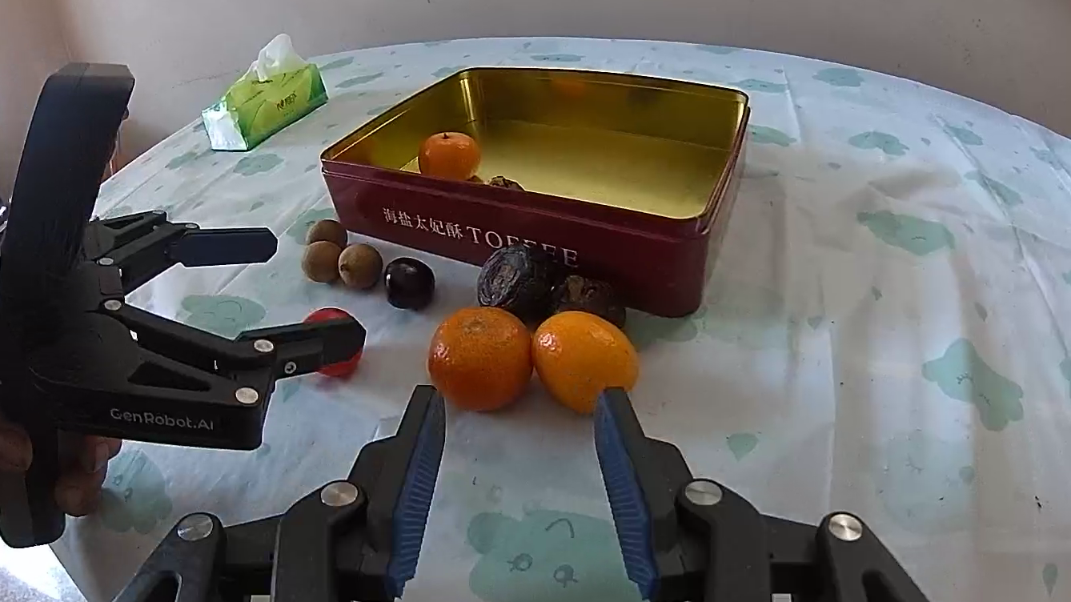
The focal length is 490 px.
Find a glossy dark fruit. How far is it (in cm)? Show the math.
Pixel: (411, 282)
Edges: (384, 283), (435, 283)
Apparent span = 435 − 384 = 51 px
Actual span ≈ 2.5 cm
Distance = focal length × actual span ÷ apparent span = 490 × 2.5 ÷ 51 = 24.0 cm
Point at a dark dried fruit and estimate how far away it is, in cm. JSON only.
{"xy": [518, 278], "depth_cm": 21.1}
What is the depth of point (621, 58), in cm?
53.8
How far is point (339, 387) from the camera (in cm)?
20.9
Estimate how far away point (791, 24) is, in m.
0.568
